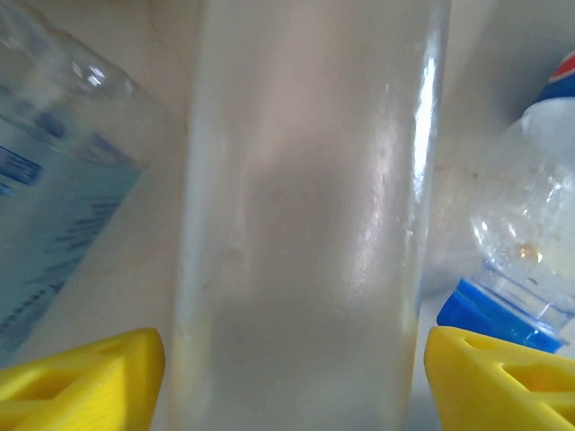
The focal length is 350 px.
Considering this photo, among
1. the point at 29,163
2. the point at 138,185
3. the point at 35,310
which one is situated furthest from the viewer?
the point at 138,185

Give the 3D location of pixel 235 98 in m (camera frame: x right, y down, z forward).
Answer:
(-0.018, -0.040, 0.122)

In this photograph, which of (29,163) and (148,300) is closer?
(29,163)

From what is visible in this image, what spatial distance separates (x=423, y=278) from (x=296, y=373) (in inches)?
2.22

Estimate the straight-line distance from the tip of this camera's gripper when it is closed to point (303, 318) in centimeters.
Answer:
2.8

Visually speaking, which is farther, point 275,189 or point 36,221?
point 275,189

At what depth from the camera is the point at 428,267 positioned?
128mm

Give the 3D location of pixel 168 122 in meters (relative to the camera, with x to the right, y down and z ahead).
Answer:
(-0.041, -0.032, 0.122)

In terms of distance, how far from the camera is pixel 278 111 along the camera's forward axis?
0.395 feet

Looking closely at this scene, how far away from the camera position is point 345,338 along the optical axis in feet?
0.406

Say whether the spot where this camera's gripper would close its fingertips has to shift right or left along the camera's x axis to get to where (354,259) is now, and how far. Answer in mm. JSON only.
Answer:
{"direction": "right", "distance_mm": 22}

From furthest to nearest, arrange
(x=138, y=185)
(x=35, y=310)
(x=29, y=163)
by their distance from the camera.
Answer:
(x=138, y=185) → (x=35, y=310) → (x=29, y=163)

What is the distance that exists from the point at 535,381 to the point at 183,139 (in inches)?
4.60

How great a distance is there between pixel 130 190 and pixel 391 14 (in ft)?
0.346

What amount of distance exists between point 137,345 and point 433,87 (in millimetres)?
123

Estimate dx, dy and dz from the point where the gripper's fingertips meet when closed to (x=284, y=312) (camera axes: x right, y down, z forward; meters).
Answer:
(-0.003, -0.002, 0.028)

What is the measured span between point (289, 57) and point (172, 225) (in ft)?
0.233

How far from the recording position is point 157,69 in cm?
12.1

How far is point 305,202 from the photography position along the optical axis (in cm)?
12.1

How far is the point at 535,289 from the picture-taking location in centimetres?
10.1

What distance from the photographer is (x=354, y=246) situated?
4.86 inches

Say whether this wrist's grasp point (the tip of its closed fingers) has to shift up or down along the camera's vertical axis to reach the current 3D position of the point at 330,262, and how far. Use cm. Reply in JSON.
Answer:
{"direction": "up", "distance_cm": 1.8}

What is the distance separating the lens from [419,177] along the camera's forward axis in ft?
0.416

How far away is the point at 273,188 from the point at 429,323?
2.97 inches

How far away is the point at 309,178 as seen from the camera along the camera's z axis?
12.1cm

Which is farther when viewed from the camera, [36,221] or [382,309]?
[382,309]

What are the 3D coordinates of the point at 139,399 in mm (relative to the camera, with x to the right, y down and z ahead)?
(-35, 43, 81)
